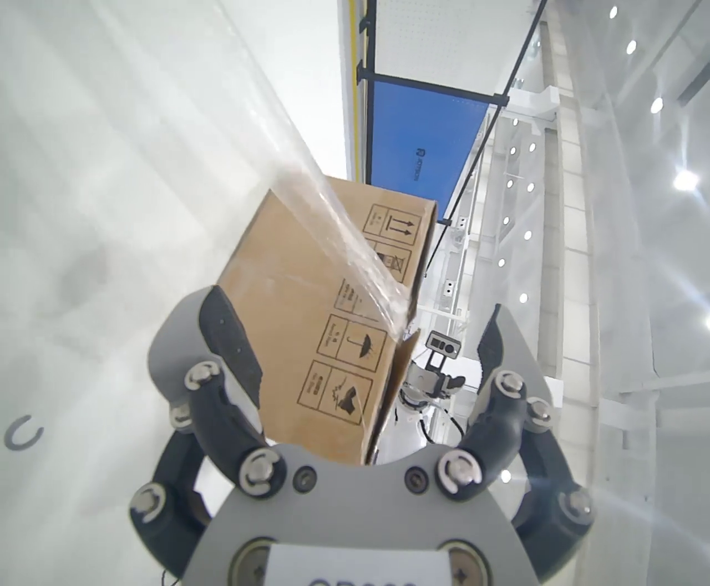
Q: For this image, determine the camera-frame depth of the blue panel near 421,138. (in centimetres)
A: 237.5 centimetres
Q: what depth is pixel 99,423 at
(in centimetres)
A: 15.5 centimetres
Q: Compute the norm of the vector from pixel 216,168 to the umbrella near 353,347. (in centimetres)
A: 17.1 centimetres
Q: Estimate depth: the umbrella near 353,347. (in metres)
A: 0.212 metres
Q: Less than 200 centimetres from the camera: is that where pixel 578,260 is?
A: no
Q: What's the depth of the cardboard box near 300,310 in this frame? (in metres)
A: 0.222 metres
